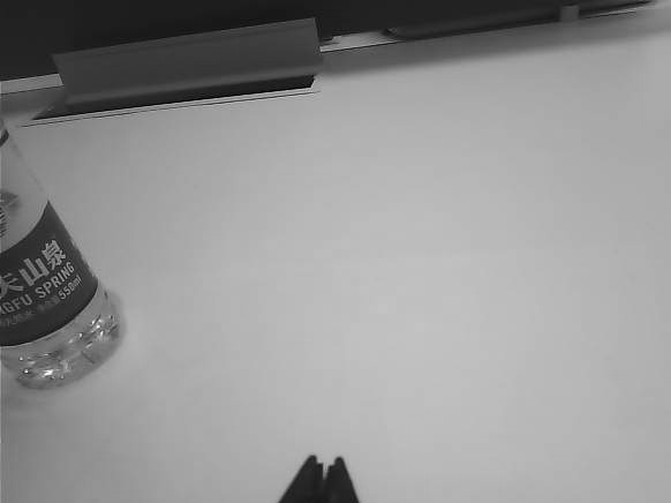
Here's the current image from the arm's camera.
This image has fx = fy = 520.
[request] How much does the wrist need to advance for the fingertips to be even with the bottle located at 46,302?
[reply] The axial distance from the jaws to the bottle located at 46,302 is 5.9 in.
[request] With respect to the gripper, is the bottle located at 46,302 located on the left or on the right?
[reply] To center on the bottle located at 46,302, the arm must translate left.
